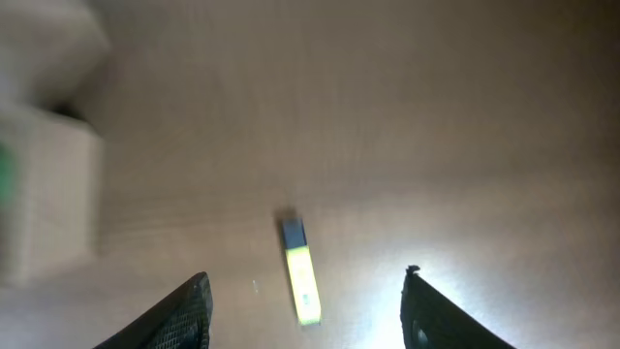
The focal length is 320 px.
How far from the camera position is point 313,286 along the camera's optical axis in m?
0.344

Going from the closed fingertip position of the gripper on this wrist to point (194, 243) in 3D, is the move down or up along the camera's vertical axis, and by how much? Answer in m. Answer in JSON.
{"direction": "down", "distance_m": 0.043}

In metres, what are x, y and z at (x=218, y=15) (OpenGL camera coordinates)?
(-0.102, 0.183, -0.360)

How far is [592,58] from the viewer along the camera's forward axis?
0.415 metres

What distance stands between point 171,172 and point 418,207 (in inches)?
11.31

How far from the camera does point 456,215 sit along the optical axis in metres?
0.382

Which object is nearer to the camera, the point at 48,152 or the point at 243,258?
the point at 48,152

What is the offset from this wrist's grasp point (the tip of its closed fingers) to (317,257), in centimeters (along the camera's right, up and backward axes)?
(1.2, -6.1, -26.6)

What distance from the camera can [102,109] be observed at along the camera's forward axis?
1.119 feet

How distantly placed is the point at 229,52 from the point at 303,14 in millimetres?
100

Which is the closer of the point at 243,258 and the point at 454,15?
the point at 243,258

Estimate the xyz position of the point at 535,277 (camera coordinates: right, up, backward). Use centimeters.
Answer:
(28.7, -13.1, -39.1)

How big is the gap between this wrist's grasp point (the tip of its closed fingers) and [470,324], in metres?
0.046

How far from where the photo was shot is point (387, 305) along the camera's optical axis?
1.205 ft

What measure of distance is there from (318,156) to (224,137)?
109 millimetres

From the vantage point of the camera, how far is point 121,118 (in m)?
0.343

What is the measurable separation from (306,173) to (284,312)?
160 mm

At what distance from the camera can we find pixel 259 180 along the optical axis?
35.7 centimetres

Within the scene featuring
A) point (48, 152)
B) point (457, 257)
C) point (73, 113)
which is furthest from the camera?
point (457, 257)

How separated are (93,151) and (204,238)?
0.500 ft

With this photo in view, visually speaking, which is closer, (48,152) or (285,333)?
(48,152)

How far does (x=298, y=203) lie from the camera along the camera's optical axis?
1.184 ft

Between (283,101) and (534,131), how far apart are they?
323mm

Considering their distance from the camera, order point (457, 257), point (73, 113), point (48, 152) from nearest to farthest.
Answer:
point (48, 152)
point (73, 113)
point (457, 257)

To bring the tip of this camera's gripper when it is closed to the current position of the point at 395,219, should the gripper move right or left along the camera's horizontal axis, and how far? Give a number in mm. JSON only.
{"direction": "right", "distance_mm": 105}

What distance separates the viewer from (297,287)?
0.342 metres

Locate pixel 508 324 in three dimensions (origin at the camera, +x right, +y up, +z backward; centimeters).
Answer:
(24.8, -18.6, -38.4)
